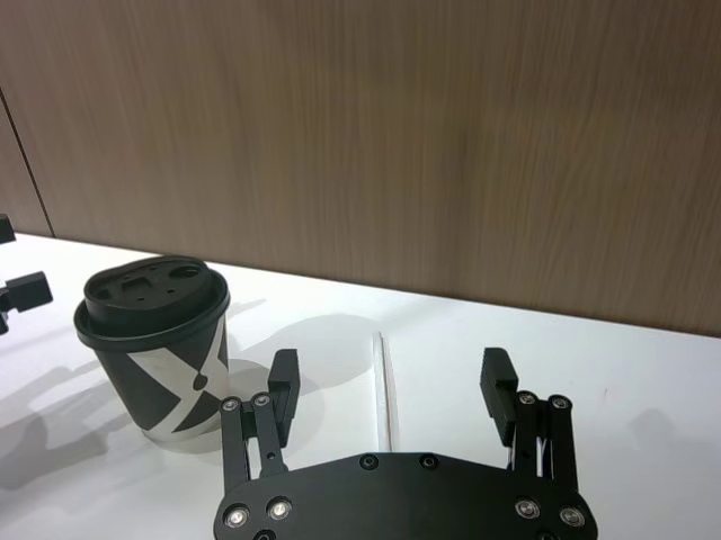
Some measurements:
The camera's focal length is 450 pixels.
Operator: How far is the spot at pixel <677, 267> from me, looking through this camera?
Robot: It's roughly 14.1 inches from the lens.
Operator: What depth does the camera see the spot at pixel <88, 74> at?
Robot: Approximately 18.3 inches.
Operator: If you measured from the camera, would the spot at pixel <375, 464> or the spot at pixel <233, 430> be closer?
Robot: It looks like the spot at pixel <375, 464> is nearer.
Operator: Depth to the spot at pixel <501, 395>, please.
Robot: It's roughly 5.9 inches from the lens.
Operator: I need to know: is the spot at pixel <508, 384> nearer the camera than the spot at pixel <414, 30> is?
Robot: yes
Operator: dist the spot at pixel <233, 430> to the spot at pixel <508, 384>?
Robot: It comes to 3.6 inches.
Operator: I need the actual distance from the spot at pixel <375, 464> to the spot at pixel <88, 74>, not the on-screen one.
Robot: About 20.7 inches apart.
